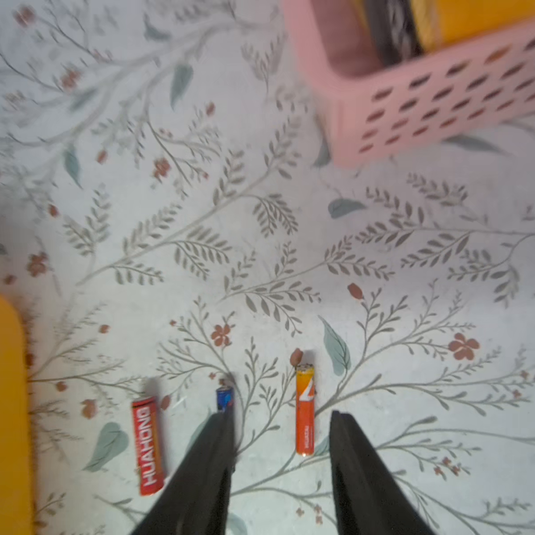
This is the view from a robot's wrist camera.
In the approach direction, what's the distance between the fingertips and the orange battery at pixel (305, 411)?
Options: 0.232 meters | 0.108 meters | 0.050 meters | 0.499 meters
0.050 meters

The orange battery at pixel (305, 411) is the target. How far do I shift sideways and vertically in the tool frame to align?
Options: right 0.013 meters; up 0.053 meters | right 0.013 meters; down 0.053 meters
right 0.013 meters; down 0.053 meters

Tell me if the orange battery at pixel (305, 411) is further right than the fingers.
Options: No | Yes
Yes

